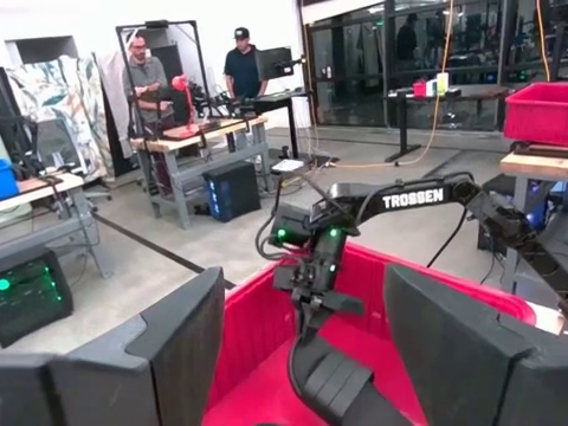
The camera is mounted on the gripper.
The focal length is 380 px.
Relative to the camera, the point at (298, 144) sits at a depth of 549 centimeters.
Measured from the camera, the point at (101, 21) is 506 centimeters away.
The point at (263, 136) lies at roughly 428 centimeters from the camera.
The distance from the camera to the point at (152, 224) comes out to 398 centimeters.
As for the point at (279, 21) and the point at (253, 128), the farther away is the point at (279, 21).
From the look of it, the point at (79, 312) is 264 centimeters from the camera.
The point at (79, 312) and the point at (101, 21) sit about 420 centimeters from each other.
